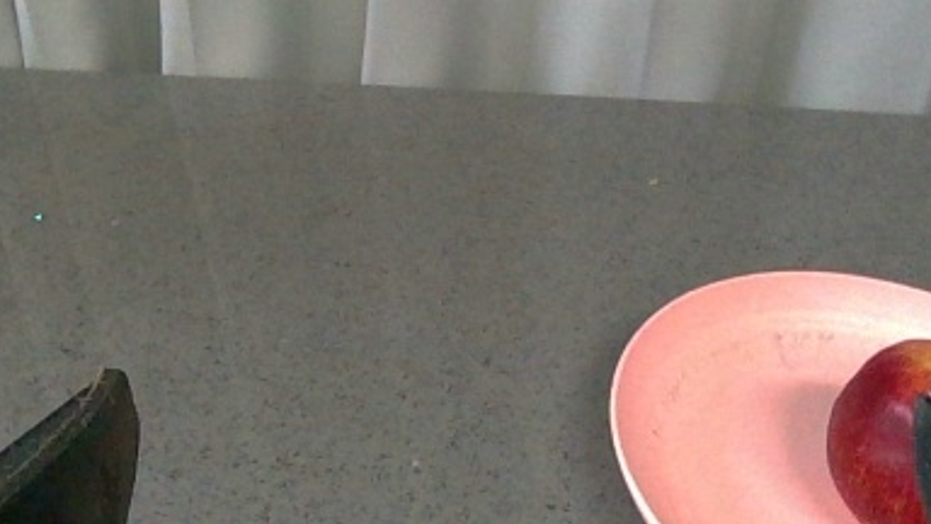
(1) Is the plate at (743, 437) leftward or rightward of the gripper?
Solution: I'd say right.
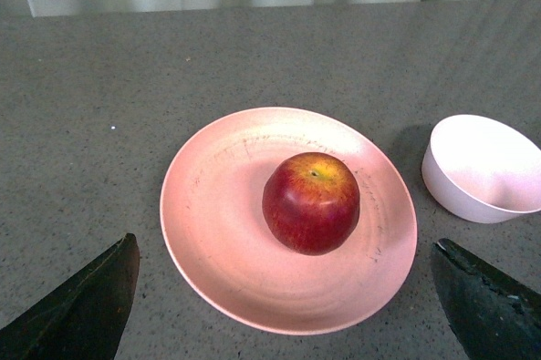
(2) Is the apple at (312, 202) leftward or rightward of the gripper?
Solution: I'd say right.
